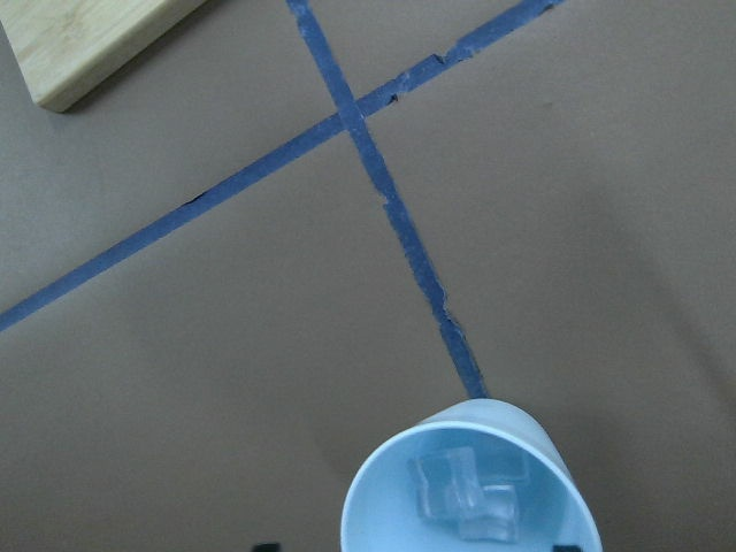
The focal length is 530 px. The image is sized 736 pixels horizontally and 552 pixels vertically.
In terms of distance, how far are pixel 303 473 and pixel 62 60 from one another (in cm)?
25.7

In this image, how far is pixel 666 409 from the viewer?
0.21 metres

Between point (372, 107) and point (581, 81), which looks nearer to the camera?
point (581, 81)

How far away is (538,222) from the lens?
22.9 centimetres

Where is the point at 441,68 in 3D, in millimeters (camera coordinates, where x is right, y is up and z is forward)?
(33, 94, 242)

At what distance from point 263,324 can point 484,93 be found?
152 mm

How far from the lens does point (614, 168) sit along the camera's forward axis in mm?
220

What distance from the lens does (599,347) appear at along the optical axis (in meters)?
0.22

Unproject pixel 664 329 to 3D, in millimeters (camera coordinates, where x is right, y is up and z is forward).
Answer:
(119, -22, 214)

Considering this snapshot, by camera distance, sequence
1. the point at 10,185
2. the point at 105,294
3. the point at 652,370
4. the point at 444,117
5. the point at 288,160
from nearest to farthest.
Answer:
the point at 652,370, the point at 444,117, the point at 288,160, the point at 105,294, the point at 10,185

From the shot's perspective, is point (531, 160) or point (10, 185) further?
point (10, 185)

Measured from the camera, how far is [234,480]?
0.898 ft

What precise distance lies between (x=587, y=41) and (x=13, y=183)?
1.069ft

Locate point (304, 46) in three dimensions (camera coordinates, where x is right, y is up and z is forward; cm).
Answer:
(-3.2, 11.3, 26.3)

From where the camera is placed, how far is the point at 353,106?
255mm

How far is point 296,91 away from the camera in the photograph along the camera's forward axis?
26.4cm

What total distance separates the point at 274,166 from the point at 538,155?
12.7 centimetres

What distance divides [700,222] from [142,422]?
11.31 inches

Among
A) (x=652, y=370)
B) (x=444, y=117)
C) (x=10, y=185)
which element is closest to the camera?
(x=652, y=370)

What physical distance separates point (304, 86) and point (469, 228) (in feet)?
0.36

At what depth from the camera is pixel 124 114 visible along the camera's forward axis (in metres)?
0.30

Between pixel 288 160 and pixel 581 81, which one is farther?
pixel 288 160

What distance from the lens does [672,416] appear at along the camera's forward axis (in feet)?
0.70
